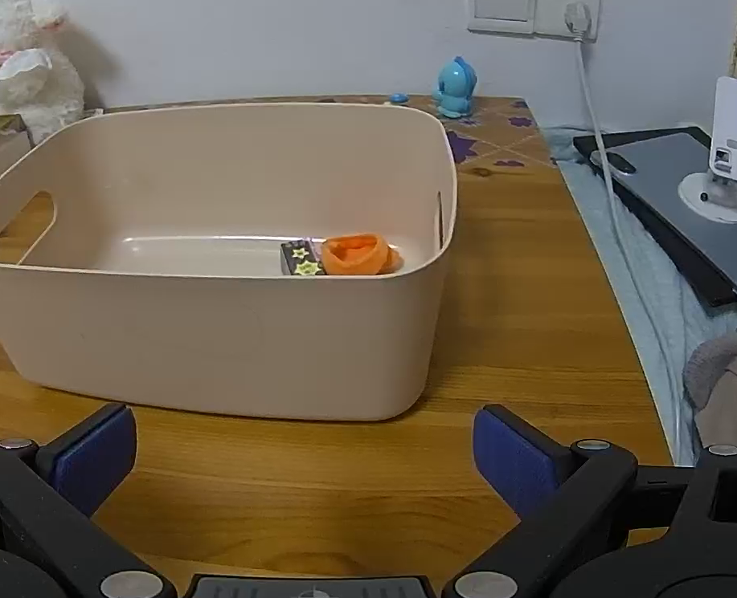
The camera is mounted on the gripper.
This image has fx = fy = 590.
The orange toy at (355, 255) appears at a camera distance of 44.0 cm.
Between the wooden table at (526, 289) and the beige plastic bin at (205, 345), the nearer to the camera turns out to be the beige plastic bin.
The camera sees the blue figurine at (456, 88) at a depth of 65.2 cm.
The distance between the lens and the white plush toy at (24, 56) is 59.3 cm.
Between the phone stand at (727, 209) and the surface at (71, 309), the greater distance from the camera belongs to the phone stand at (727, 209).
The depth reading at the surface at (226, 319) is 27.3 cm.
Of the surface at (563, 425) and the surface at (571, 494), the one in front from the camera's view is the surface at (571, 494).
